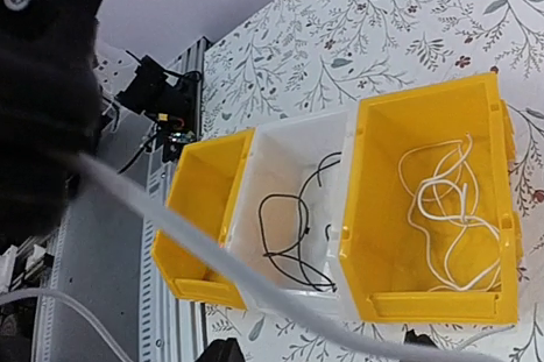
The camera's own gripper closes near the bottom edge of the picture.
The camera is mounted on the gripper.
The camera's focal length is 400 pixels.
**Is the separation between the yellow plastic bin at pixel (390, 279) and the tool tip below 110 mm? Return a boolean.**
False

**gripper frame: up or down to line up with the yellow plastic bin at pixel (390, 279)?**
Down

